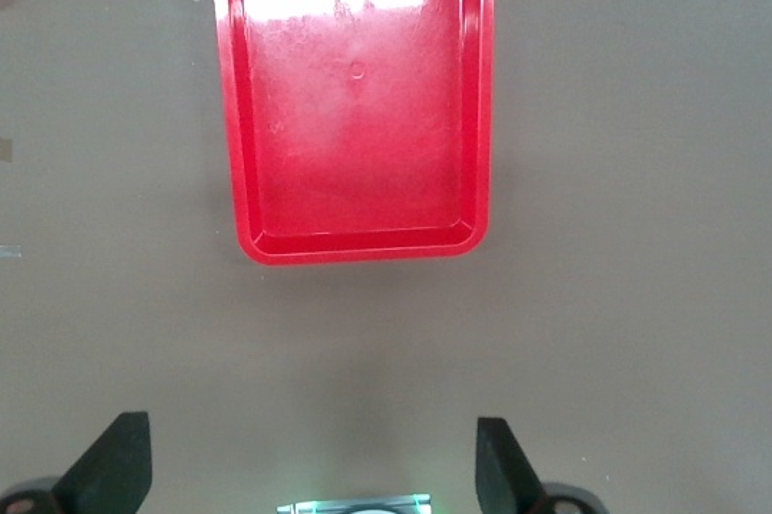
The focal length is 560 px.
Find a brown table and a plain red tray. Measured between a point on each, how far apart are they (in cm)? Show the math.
Brown table: at (639, 168), depth ≈ 60.7 cm
Plain red tray: at (360, 89), depth ≈ 57.0 cm
Difference in the image plane ≈ 31.6 cm
Depth difference = 60.7 - 57.0 = 3.7 cm
Total distance = sqrt(difference in the image plane^2 + depth difference^2) = sqrt(31.6^2 + 3.7^2) = 31.8 cm
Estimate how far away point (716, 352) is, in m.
0.673
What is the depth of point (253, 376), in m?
0.652
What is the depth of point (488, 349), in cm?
65.7
